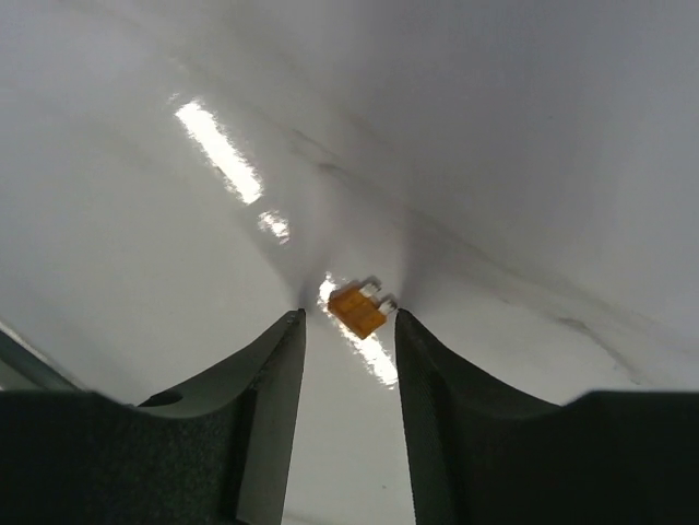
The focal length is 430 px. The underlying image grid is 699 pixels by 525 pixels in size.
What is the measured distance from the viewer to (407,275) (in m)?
0.15

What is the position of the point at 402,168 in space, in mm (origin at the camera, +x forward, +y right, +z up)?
(126, 16, 28)

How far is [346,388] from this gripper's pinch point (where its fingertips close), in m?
0.04

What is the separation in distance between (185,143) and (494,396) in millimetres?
108

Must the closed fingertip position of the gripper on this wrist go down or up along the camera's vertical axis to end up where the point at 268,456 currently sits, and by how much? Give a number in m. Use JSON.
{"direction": "down", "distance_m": 0.026}

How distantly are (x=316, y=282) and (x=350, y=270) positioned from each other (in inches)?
0.51

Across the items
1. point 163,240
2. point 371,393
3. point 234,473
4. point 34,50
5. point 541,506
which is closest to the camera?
point 541,506

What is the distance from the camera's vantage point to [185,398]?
0.07 m

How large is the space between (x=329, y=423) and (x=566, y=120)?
14.9 cm

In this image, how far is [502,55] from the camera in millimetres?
109

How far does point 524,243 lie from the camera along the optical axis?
137mm

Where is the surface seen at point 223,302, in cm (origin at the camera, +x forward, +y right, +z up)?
(15.7, -4.6, -1.4)

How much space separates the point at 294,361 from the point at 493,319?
0.239 feet

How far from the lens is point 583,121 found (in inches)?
4.56

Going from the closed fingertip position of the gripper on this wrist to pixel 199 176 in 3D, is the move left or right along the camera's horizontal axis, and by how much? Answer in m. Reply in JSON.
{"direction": "left", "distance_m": 0.040}

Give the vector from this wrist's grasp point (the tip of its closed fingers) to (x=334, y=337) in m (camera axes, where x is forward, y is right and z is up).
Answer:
(0.013, 0.001, -0.010)

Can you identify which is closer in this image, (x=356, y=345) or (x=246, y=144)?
(x=246, y=144)

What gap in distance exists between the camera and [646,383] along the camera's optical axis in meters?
0.17

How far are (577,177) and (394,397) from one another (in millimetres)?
108

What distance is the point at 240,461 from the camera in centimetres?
7.8

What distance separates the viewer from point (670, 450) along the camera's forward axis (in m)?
0.03

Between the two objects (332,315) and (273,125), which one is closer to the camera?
(273,125)

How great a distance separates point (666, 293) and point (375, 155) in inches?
4.30

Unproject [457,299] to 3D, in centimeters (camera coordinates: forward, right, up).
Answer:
(15.0, 3.8, -1.2)

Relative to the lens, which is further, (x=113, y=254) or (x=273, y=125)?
(x=113, y=254)

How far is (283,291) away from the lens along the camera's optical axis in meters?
0.15

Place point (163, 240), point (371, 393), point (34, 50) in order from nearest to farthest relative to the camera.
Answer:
point (34, 50), point (163, 240), point (371, 393)
